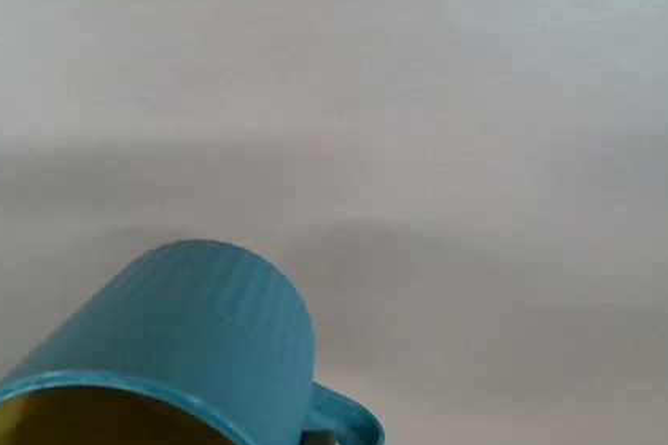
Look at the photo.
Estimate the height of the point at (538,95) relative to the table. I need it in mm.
0 mm
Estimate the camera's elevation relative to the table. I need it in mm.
276 mm
